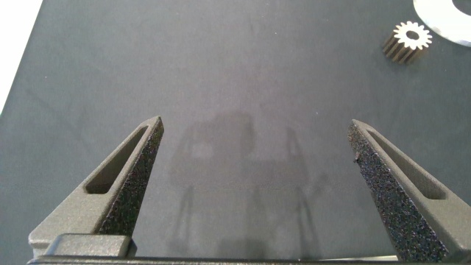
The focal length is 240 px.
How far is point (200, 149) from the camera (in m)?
0.247
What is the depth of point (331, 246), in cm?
21.2
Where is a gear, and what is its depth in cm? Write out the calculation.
Pixel: (408, 41)
Opposite edges: (392, 32), (422, 53)
Apparent size = sqrt((422 - 392)**2 + (53 - 32)**2) = 37 px
True size ~ 4.2 cm
Distance = focal length * true size / apparent size = 240 * 4.2 / 37 = 27.2 cm
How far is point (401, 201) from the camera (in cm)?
8.3
